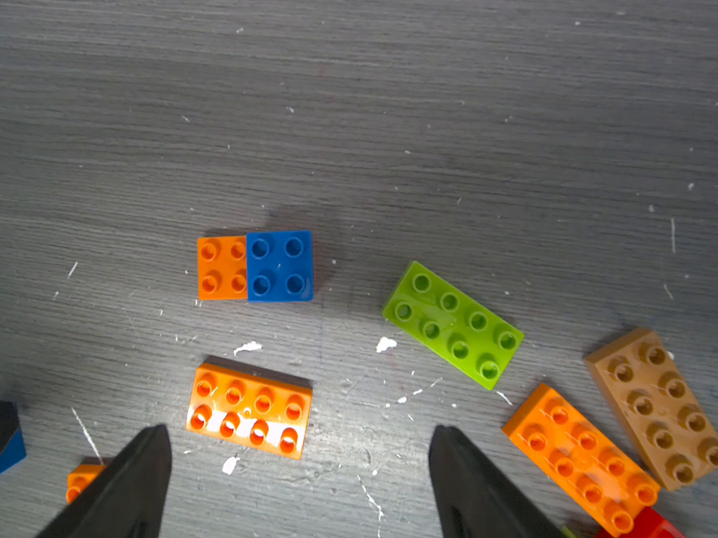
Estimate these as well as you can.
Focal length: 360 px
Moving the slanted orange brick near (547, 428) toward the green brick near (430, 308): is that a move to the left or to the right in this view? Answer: left
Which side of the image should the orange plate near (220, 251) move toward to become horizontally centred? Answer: right
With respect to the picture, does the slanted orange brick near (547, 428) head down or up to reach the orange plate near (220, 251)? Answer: up
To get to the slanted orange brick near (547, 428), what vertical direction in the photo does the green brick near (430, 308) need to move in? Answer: down
